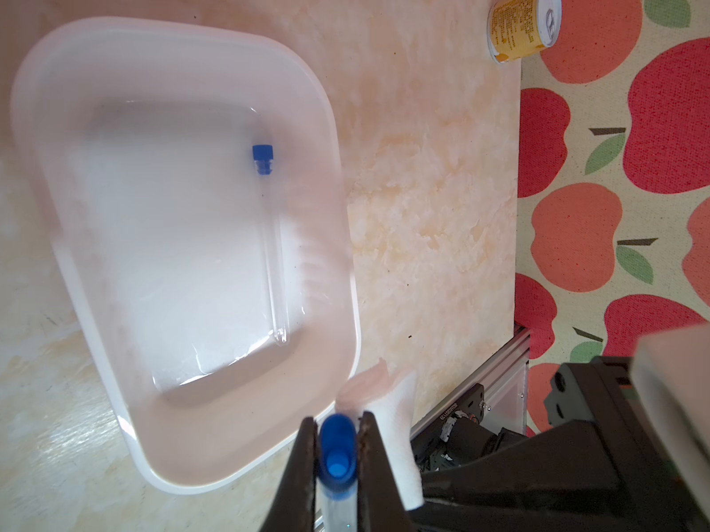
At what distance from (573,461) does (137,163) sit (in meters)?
0.260

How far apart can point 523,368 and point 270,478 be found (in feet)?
1.975

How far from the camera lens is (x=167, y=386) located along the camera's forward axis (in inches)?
8.29

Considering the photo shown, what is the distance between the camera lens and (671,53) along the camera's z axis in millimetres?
453

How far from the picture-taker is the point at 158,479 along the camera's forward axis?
0.513 ft

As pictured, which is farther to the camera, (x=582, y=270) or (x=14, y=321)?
(x=582, y=270)

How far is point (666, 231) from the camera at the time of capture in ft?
1.641

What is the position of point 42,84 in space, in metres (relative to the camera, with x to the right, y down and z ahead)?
(-0.128, -0.070, 0.109)

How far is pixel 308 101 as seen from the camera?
0.198 meters

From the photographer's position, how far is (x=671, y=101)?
0.464 m

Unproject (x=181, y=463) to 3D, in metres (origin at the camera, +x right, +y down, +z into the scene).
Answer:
(-0.108, 0.115, 0.178)

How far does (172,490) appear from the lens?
0.162m

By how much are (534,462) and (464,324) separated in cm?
39.6

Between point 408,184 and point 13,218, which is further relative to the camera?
point 408,184

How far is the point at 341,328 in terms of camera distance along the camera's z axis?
0.253m

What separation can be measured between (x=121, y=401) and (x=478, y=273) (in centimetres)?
48.3
